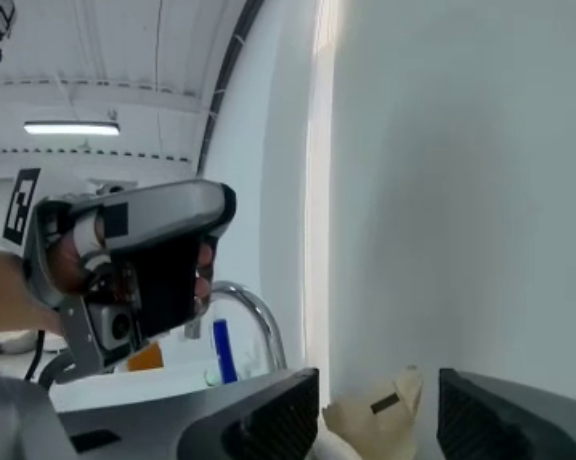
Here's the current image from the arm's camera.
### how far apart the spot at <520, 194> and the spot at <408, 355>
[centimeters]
Looks like 32 centimeters.

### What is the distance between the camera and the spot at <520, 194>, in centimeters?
Maybe 21 centimeters.

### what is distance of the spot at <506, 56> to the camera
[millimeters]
Somewhere near 217 millimeters.

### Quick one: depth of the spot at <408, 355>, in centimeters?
It's about 35 centimeters away.

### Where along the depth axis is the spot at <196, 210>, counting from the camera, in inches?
About 6 inches.

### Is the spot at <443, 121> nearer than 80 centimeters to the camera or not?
yes

